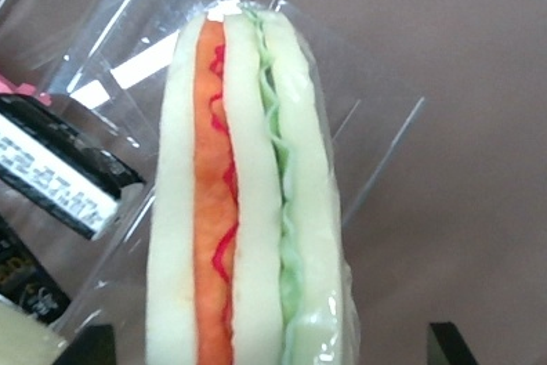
Prompt: Is the sandwich at (250, 307) less than 10mm from the gripper's fingertips? (Y/N)
Response: N

